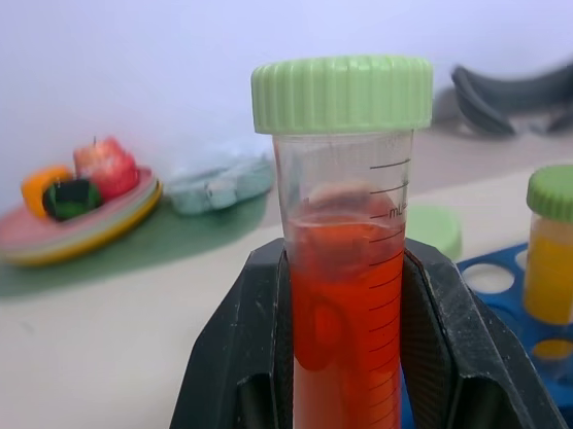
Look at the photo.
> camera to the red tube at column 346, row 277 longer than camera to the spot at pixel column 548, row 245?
no
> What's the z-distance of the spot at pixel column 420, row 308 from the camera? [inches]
2.7 inches
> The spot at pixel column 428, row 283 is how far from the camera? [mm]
71 millimeters
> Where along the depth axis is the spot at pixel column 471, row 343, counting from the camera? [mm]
59 millimeters
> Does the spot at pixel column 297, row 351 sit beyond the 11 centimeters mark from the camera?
no
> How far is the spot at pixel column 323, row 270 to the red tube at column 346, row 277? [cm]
0.5 centimeters
